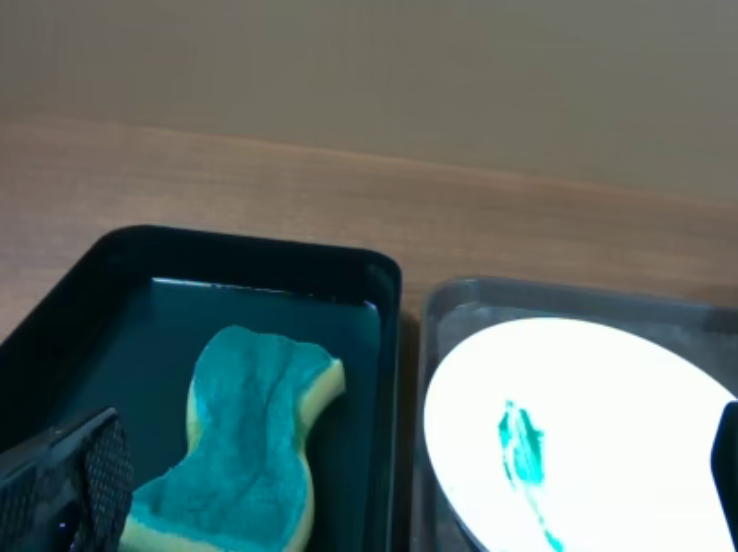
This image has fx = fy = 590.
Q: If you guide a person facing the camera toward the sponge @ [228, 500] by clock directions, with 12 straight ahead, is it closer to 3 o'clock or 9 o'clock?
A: 3 o'clock
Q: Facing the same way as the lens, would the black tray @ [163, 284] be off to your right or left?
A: left
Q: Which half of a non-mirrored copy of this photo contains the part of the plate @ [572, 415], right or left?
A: right
